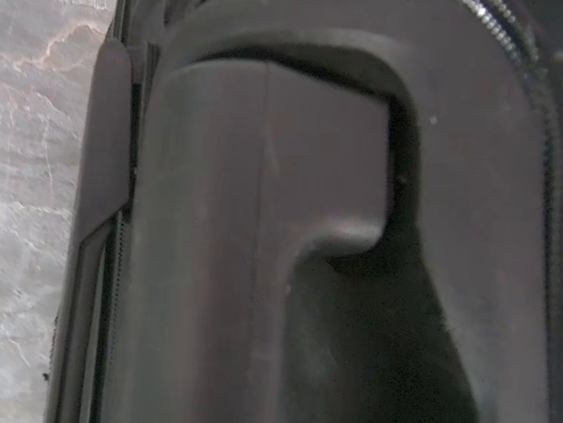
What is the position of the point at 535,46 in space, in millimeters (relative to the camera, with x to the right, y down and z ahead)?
(45, -28, 97)

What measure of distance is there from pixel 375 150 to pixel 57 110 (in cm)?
22.1

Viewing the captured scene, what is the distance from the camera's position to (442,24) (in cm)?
8.7

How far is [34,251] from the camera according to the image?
227mm

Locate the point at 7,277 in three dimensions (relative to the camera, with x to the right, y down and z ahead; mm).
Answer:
(-149, 34, 218)

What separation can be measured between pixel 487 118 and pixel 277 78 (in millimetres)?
37

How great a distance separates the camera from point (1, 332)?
8.39 inches

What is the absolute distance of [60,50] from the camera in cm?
24.9

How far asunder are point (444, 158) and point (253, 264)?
0.123ft

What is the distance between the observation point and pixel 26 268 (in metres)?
0.224

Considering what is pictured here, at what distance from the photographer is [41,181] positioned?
0.767 feet

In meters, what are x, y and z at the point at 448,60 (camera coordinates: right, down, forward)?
(0.027, -0.024, 0.087)

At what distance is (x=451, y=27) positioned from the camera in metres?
0.087

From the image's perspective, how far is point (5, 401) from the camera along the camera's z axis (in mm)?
210

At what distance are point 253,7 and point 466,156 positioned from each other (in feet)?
0.144

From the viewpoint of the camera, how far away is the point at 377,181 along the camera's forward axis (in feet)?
0.277
